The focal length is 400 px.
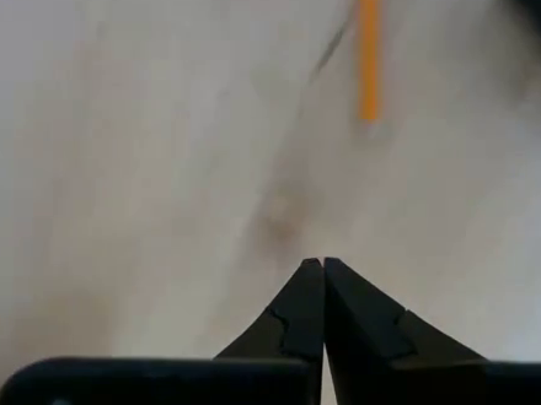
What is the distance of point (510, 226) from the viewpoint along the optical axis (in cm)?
19.5

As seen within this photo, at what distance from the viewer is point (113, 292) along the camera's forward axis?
20.9 centimetres

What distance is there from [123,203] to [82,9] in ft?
0.289

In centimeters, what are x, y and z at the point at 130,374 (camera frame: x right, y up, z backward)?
(-1.2, -1.5, -3.4)

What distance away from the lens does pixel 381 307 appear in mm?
75

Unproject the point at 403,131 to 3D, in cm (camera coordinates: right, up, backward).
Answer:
(6.2, 3.3, -18.4)

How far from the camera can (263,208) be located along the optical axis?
19.5cm

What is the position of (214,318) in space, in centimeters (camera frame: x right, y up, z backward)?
(-3.0, -6.2, -21.2)

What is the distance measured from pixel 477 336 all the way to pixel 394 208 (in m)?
0.089

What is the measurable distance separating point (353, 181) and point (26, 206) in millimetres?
162

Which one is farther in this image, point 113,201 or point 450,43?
point 113,201

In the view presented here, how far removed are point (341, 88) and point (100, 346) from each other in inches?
7.29

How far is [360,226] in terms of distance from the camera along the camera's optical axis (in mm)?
197

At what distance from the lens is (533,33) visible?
0.172 m

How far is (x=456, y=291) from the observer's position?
0.672ft

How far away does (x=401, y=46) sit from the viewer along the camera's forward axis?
6.87 inches

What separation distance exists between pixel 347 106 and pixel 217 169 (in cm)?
6.7

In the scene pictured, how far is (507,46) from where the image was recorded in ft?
0.570

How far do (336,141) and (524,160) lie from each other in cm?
9.0

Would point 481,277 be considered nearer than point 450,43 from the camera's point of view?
No

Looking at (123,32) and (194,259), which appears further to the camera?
(194,259)
